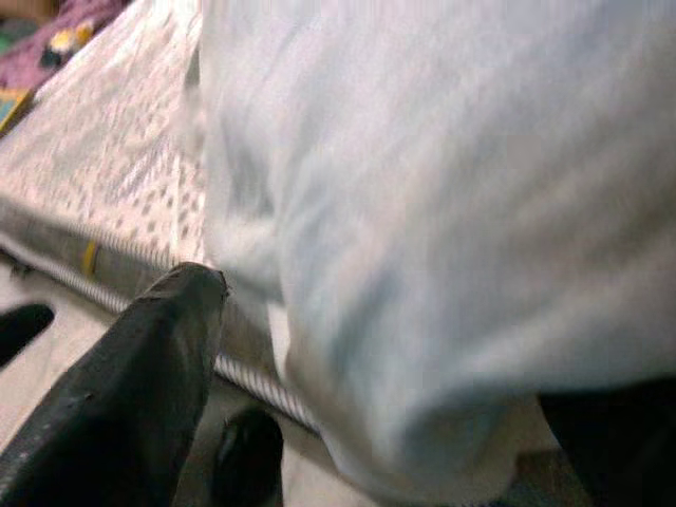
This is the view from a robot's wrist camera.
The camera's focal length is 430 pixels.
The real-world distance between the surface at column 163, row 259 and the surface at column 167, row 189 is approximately 73 mm.
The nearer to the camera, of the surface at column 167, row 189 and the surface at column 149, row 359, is the surface at column 149, row 359.
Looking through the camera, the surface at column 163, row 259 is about 255 mm away.
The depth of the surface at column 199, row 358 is 81 mm.
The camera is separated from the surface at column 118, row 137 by 419 mm.
